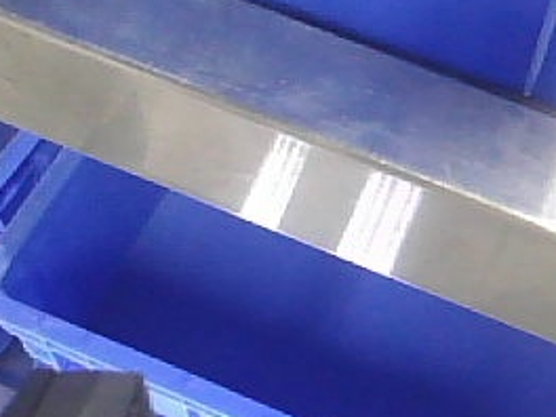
<question>Is it the point at (344,156) or the low blue crate @ (323,367) that's farther from the camera?</question>
<answer>The low blue crate @ (323,367)</answer>
<question>Tell me if the point at (468,140) is farther away than the point at (464,407). Yes or no?</question>
<answer>No</answer>
<question>Quick one: the point at (409,264) nearer the lens than the point at (72,405)? Yes or no?</question>
<answer>No</answer>
<question>The point at (458,20) is how far from the camera?</question>
<answer>0.293 meters</answer>
<question>Measure how far the point at (344,156) and the low blue crate @ (323,367) are from each other.</question>
<answer>0.494 meters</answer>
<question>Tell me the distance from the camera to the point at (140,43).</question>
<answer>0.306 meters</answer>
